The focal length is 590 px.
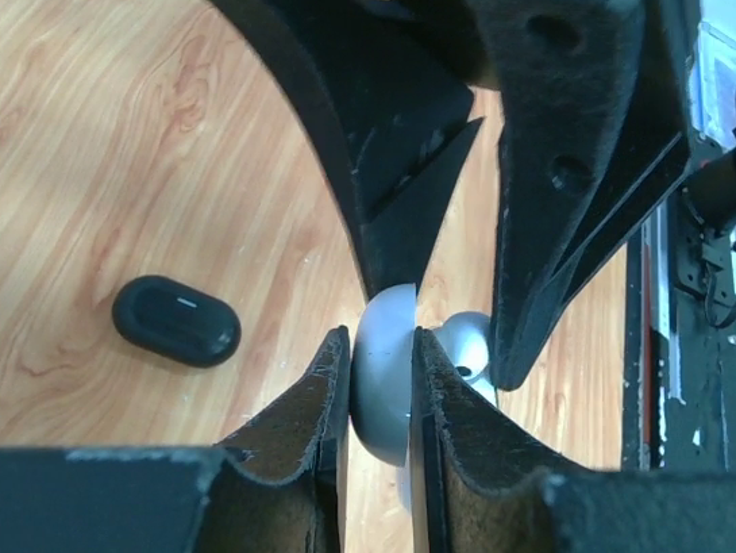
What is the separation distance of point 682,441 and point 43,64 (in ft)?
1.68

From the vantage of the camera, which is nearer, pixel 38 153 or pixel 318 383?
pixel 318 383

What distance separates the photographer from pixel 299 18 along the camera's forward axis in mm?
110

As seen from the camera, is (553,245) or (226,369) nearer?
(553,245)

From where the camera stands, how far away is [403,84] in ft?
0.47

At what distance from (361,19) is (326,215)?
0.885 ft

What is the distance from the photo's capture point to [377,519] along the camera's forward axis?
0.33 meters

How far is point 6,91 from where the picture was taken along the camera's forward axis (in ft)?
1.12

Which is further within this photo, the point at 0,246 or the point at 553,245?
the point at 0,246

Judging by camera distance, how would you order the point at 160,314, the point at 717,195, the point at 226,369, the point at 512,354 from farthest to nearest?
the point at 717,195
the point at 226,369
the point at 160,314
the point at 512,354

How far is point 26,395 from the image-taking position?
0.947 ft

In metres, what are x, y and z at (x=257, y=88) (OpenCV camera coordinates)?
(-0.077, -0.131, 0.409)

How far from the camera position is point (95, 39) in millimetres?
376

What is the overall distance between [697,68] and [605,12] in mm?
721

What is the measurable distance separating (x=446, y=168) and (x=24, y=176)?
0.27m

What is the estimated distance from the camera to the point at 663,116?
4.81 inches

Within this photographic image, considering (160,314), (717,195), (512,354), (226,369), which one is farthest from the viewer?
(717,195)

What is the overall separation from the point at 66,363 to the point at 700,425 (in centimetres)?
44.7

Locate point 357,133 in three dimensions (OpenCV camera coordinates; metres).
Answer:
(-0.002, -0.033, 0.134)

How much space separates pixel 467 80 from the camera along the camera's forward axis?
161 millimetres

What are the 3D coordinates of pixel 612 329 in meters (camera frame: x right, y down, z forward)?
(0.193, 0.042, 0.453)

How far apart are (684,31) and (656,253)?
462mm

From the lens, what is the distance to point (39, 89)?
0.35 m
